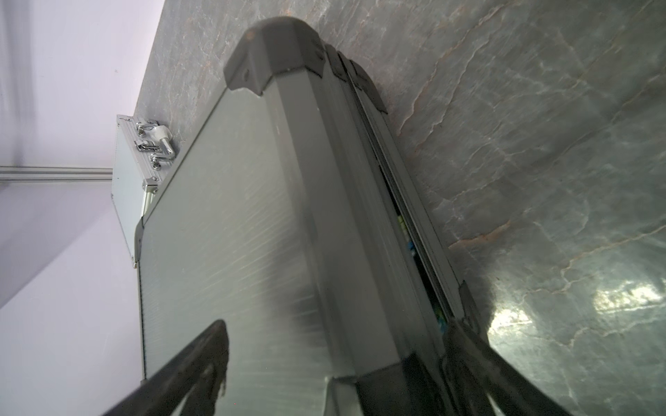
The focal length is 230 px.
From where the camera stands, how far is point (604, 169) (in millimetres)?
119

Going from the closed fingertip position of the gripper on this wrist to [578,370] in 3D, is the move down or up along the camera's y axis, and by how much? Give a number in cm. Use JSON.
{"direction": "down", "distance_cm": 3.7}

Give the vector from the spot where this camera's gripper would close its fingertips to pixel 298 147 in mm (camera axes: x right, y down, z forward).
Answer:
(-16, -72, 4)

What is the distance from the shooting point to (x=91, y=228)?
2.299 ft

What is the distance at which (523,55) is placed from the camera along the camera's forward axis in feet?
0.443

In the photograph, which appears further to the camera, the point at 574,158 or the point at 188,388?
the point at 574,158

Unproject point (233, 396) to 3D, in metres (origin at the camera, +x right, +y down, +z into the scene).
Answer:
(-0.058, 0.104, 0.134)

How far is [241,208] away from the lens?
12.8cm

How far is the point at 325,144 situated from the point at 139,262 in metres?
0.320

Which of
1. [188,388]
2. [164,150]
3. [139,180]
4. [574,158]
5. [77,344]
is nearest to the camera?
[188,388]

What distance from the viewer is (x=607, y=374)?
0.123 m

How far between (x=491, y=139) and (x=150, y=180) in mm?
460

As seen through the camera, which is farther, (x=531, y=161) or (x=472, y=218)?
(x=472, y=218)

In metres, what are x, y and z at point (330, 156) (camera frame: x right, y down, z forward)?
(-0.002, -0.018, 0.097)

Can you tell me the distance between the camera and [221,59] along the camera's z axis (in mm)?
326

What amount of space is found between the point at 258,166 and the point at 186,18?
0.426 metres

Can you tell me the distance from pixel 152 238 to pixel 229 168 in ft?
0.580

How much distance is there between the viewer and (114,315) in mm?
657

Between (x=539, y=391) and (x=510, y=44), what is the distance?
16.3 centimetres

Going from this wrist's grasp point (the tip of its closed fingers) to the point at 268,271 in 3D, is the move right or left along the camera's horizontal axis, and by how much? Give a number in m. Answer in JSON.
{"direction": "left", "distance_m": 0.032}

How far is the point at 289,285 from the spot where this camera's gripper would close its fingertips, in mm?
27

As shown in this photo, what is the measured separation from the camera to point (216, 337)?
0.283 feet

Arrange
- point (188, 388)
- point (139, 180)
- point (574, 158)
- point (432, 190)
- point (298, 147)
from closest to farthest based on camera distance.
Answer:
point (188, 388) → point (298, 147) → point (574, 158) → point (432, 190) → point (139, 180)

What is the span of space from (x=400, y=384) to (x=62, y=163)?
1033 mm

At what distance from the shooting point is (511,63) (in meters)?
0.138

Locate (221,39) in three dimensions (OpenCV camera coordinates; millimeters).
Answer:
(-157, -211, 323)

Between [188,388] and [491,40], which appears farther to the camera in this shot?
[491,40]
